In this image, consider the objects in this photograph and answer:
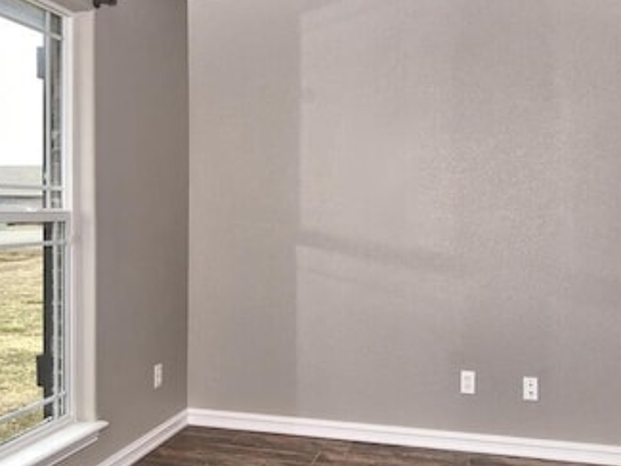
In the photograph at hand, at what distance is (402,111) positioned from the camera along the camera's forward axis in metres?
3.57

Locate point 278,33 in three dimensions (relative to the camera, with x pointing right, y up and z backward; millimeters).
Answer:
(-175, 1091, -3733)

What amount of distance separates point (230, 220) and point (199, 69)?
863mm

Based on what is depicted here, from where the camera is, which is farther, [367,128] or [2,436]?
[367,128]

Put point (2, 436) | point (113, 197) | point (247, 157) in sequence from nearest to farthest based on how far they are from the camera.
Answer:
point (2, 436) < point (113, 197) < point (247, 157)

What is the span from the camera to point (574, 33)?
333 cm

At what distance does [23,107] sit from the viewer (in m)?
2.77

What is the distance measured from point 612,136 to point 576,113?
203 millimetres

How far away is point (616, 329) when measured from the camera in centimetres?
333

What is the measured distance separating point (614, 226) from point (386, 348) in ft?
4.22

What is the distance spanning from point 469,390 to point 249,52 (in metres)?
2.15

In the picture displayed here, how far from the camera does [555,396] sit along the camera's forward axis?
11.2ft

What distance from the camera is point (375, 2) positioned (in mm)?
3587

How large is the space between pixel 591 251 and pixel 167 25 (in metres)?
2.45

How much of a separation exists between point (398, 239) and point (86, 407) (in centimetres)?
170

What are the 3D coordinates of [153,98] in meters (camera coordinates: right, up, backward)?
(-0.79, 0.68, -3.49)

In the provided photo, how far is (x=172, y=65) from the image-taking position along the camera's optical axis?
12.1ft

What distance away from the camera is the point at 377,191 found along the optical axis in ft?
11.9

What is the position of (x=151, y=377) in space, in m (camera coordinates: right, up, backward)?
(-0.80, -0.72, -3.54)

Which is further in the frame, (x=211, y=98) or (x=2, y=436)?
(x=211, y=98)

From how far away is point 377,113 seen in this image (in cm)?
360

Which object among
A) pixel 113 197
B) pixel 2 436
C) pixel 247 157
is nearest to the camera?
pixel 2 436

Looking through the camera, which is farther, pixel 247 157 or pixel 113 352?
pixel 247 157
